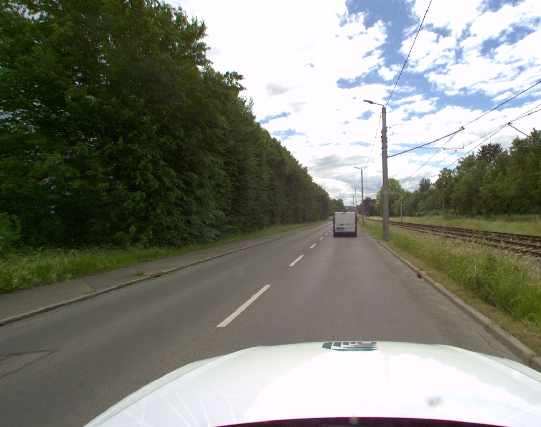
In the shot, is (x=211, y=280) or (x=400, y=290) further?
(x=211, y=280)

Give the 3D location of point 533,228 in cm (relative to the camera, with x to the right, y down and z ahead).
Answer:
(2080, 116, 2272)

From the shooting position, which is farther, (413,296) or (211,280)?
(211,280)

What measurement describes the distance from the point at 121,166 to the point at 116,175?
897 millimetres

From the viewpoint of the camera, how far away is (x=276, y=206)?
137 ft

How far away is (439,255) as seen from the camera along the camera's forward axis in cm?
840

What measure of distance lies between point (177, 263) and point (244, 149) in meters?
17.0

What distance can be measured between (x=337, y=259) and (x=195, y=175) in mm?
9908

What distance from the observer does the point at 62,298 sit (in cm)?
803

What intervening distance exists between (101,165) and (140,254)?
177 inches

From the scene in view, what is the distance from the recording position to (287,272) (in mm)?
9568

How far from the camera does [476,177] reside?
4683cm

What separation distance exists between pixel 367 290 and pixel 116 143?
1479 centimetres

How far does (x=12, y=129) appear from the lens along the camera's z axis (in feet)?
54.0

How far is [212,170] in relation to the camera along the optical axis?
74.6 feet

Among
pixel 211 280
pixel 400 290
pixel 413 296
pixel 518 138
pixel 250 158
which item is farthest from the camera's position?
pixel 518 138

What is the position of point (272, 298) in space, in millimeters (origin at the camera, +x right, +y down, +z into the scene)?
(95, 1626, 6638)

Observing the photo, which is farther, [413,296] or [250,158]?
[250,158]

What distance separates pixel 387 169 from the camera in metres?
20.7

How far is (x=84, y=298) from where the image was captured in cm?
803

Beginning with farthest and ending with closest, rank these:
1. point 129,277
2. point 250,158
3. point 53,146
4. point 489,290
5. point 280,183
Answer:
point 280,183 > point 250,158 > point 53,146 > point 129,277 > point 489,290

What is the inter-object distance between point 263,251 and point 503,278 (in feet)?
40.6

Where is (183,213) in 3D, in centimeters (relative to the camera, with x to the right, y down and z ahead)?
(-465, 3, 2054)
